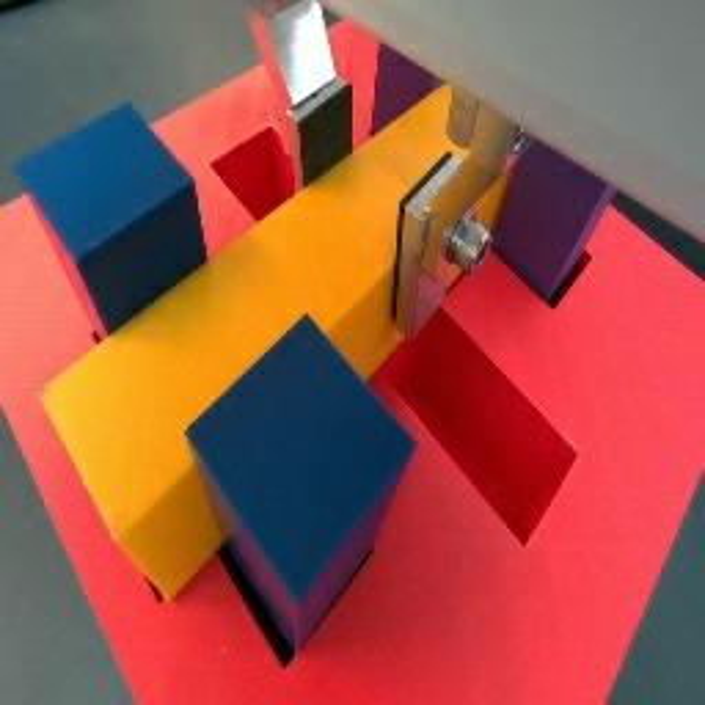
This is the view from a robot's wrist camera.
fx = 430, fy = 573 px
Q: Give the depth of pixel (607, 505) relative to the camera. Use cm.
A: 13.7 cm
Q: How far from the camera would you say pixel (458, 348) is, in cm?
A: 16.7 cm
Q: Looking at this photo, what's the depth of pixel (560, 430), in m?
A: 0.147 m
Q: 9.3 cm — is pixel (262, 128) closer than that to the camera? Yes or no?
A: no
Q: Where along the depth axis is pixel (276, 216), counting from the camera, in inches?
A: 5.1 in
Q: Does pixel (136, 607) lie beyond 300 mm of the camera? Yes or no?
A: no
